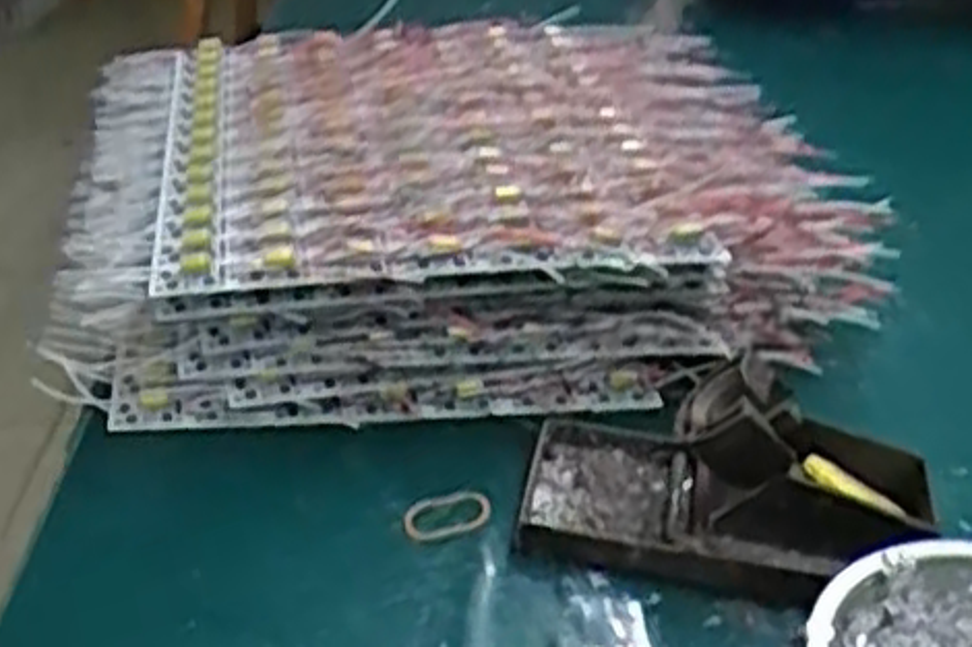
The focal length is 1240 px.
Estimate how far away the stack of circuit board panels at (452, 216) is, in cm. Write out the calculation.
Endpoints: (61, 237), (890, 200)
Actual size: about 41.1 cm
Size in pixels = sqrt((890 - 61)^2 + (237 - 200)^2) = 830 px
Depth = focal length * actual size / size in pixels = 1240 * 41.1 / 830 = 61.4 cm
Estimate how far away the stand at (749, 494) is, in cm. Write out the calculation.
Endpoints: (536, 436), (935, 518)
Actual size: about 15.1 cm
Size in pixels = sqrt((935 - 536)^2 + (518 - 436)^2) = 407 px
Depth = focal length * actual size / size in pixels = 1240 * 15.1 / 407 = 46.0 cm
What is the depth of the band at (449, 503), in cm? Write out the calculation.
Endpoints: (402, 527), (491, 506)
Actual size: about 3.5 cm
Size in pixels = sqrt((491 - 402)^2 + (527 - 506)^2) = 91 px
Depth = focal length * actual size / size in pixels = 1240 * 3.5 / 91 = 47.7 cm
